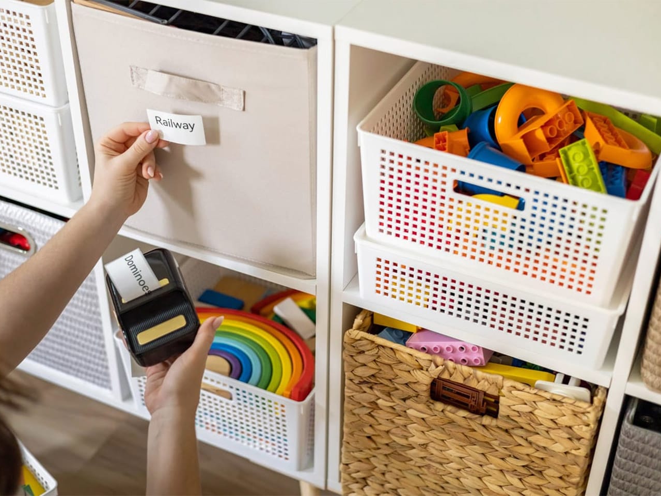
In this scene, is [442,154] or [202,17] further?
[202,17]

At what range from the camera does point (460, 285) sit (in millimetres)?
1042

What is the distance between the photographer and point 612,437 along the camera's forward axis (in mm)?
1051

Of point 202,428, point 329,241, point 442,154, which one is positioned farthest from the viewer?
point 202,428

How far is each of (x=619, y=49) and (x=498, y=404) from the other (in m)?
0.47

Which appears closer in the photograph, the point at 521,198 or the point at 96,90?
the point at 521,198

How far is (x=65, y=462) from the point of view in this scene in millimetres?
1527

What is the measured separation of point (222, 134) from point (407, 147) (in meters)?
0.26

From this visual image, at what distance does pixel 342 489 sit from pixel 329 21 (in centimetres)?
75

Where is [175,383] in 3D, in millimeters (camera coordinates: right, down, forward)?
(-200, 175, 1054)

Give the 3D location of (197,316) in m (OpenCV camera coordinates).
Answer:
(-0.18, 0.09, 1.11)

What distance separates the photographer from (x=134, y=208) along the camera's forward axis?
1.18 meters

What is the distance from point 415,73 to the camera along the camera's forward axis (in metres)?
1.09

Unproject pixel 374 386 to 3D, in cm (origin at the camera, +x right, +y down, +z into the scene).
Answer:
(6, 19, 115)

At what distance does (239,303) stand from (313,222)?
57 centimetres

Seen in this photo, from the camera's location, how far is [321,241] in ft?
3.61

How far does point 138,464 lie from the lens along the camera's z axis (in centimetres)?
152

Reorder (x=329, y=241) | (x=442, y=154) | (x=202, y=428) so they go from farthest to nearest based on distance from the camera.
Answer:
1. (x=202, y=428)
2. (x=329, y=241)
3. (x=442, y=154)

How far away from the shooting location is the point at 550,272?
959 mm

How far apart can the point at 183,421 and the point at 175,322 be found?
0.45ft

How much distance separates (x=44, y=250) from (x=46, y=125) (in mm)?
212

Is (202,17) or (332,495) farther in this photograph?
(332,495)

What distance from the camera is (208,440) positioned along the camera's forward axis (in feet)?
4.65
